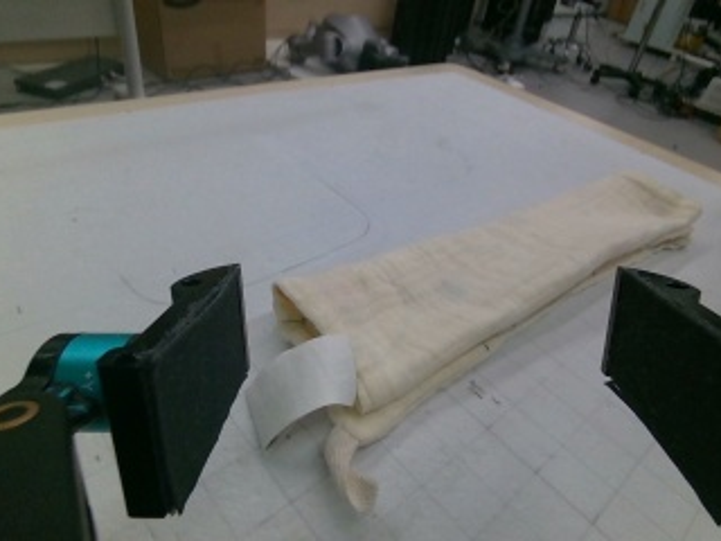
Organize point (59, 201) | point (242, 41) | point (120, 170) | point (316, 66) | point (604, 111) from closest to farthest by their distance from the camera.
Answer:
1. point (59, 201)
2. point (120, 170)
3. point (242, 41)
4. point (316, 66)
5. point (604, 111)

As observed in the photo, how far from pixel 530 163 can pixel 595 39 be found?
14.692 ft

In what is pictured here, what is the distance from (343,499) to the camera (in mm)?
166

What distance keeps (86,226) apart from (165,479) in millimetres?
237

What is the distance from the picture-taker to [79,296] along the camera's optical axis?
0.739 feet

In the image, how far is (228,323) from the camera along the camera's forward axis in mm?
93

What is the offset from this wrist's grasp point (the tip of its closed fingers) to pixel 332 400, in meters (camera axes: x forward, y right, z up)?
(0.056, -0.024, -0.038)

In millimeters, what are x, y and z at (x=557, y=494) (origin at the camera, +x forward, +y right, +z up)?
(176, 72, -82)

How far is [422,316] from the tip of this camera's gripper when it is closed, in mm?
111

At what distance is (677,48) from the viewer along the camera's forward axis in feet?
11.931

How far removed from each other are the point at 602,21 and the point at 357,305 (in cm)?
494.7

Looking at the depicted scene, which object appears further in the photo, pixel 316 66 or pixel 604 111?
pixel 604 111

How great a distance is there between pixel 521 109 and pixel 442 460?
44.6 centimetres

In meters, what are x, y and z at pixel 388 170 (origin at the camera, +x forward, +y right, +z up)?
(0.367, 0.022, 0.076)

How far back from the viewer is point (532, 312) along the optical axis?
23.6cm

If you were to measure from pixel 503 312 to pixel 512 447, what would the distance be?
0.061m

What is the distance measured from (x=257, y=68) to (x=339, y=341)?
8.259 feet

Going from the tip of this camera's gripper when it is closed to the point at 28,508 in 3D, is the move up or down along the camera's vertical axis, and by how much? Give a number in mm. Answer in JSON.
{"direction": "down", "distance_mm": 19}

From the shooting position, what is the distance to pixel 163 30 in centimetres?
205.4

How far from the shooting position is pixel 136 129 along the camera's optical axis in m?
0.365

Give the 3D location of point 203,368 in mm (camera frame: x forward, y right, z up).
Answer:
(81, -26, -16)

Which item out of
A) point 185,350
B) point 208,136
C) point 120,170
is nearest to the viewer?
point 185,350

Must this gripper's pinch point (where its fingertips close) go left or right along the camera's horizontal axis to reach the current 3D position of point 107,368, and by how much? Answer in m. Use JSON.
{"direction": "left", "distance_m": 0.048}

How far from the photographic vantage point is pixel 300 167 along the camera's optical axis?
351 millimetres

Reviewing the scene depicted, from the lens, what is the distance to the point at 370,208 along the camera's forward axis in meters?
0.318

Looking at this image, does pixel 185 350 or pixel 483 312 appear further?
pixel 483 312

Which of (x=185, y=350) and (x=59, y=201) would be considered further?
(x=59, y=201)
